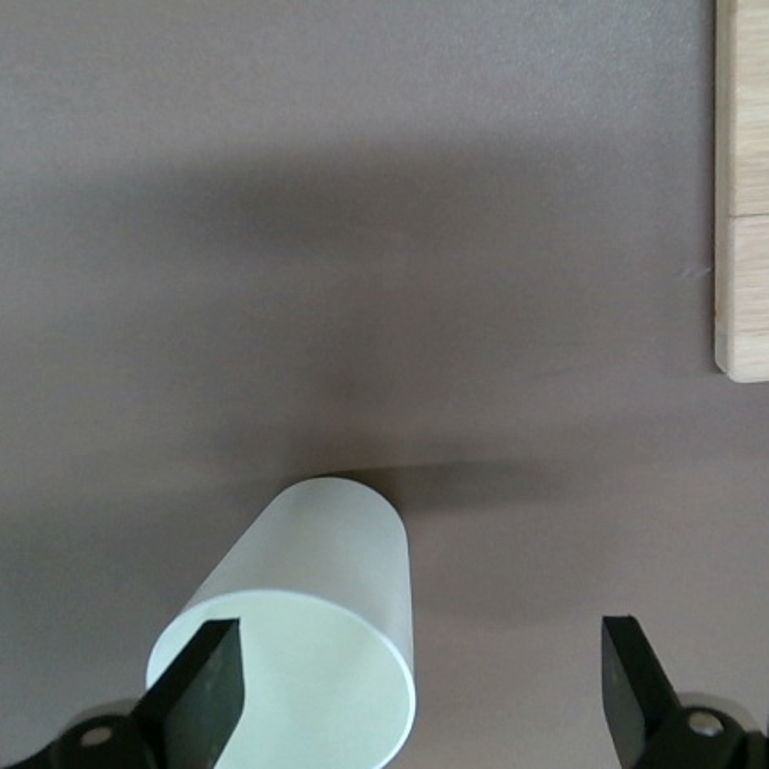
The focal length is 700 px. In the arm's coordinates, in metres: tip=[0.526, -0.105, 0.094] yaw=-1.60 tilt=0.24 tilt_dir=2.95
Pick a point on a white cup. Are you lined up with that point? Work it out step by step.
White cup: pixel (311, 584)
Where the gripper would land: (442, 456)
Gap right in the picture ≈ -0.032 m
Gap up in the picture ≈ -0.004 m
Picture right, in the arm's axes = (cos(yaw), sin(yaw)) = (cos(-1.60), sin(-1.60)) = (-0.029, -1.000)
Picture up, in the arm's axes = (-sin(yaw), cos(yaw)) = (1.000, -0.029)
Move = gap right × picture right + gap up × picture up = -0.032 × (-0.029, -1.000) + (-0.004) × (1.000, -0.029) = (-0.003, 0.032) m
New position = tip + move = (0.526, -0.105) + (-0.003, 0.032) = (0.523, -0.073) m
Distance to move = √((-0.003)² + 0.032²) = 0.032 m
Lined up (within 0.02 m)? 0.032 ≥ 0.02, so no
